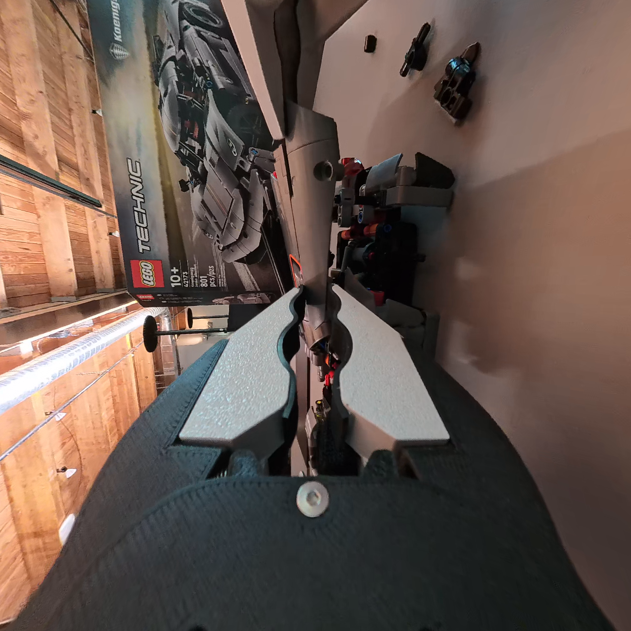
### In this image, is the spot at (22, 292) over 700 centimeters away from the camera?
No.

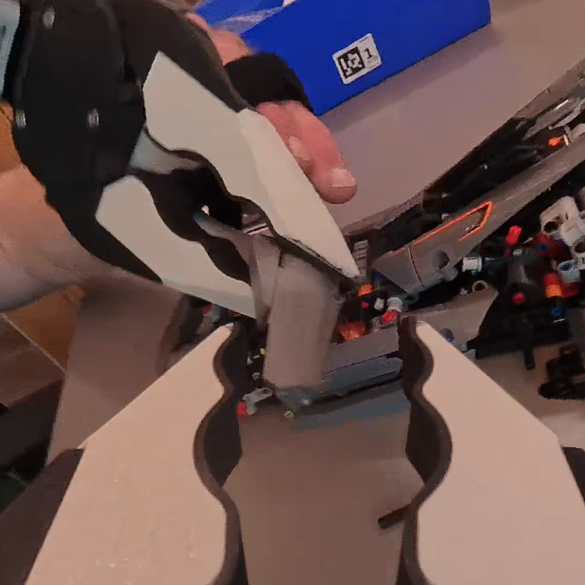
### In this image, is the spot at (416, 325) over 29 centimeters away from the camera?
No.

